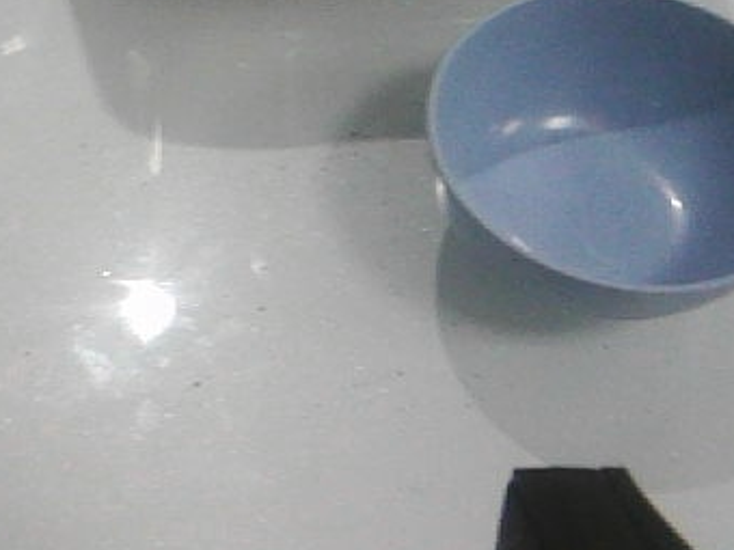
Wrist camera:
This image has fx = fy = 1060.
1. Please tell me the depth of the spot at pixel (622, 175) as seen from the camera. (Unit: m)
0.431 m.
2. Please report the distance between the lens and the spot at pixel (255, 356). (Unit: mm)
377 mm.
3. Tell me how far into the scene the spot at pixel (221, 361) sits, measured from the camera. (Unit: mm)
374 mm.
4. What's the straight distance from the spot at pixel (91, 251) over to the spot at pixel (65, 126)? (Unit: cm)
6.4 cm.
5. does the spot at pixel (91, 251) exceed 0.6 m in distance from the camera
No.
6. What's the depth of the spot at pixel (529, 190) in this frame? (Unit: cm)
42.4 cm.
